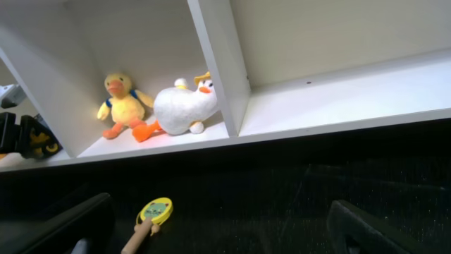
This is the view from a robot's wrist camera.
Q: With only the camera's flash lighting them and equally reflective surfaces, which should I tell someone will look dimmer, the wooden handle at x=141, y=233 or the yellow plush duck at x=124, y=105?
A: The yellow plush duck
Q: Applying a synthetic depth-of-field filter focused right near the lens, which would lose less detail, the yellow plush duck at x=124, y=105 or the wooden handle at x=141, y=233?
A: The wooden handle
Q: If the items were numbered upward starting from the bottom of the picture, which of the wooden handle at x=141, y=233 or the white plush duck at x=184, y=106 gets the smaller number?
A: The wooden handle
Q: Which side, left or right, should the arm veer to deliberately nudge the yellow plush duck at x=124, y=105?
A: Left
